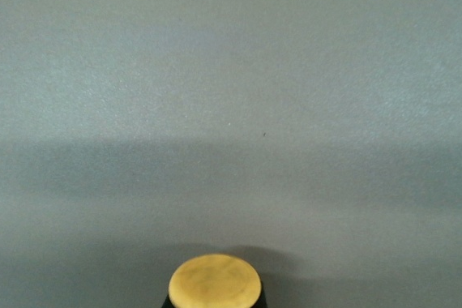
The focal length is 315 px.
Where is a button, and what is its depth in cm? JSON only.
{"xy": [215, 285], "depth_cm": 13.3}
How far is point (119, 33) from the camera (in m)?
0.159
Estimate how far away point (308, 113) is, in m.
0.154
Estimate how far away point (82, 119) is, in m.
0.169
